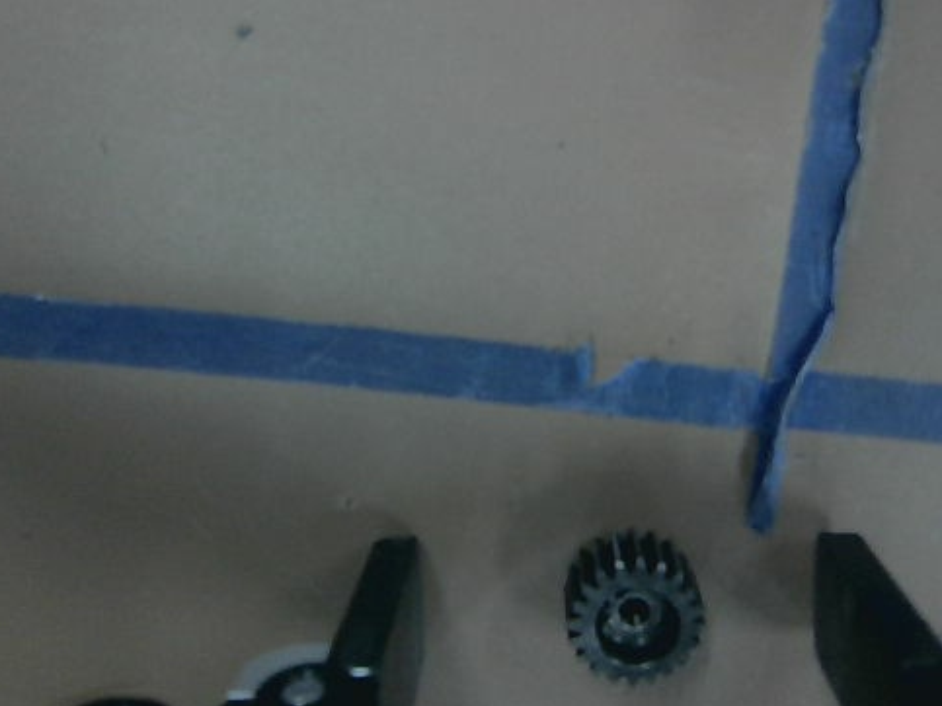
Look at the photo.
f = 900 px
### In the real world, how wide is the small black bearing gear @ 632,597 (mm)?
~21mm

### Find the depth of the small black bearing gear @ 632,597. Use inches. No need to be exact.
~6in

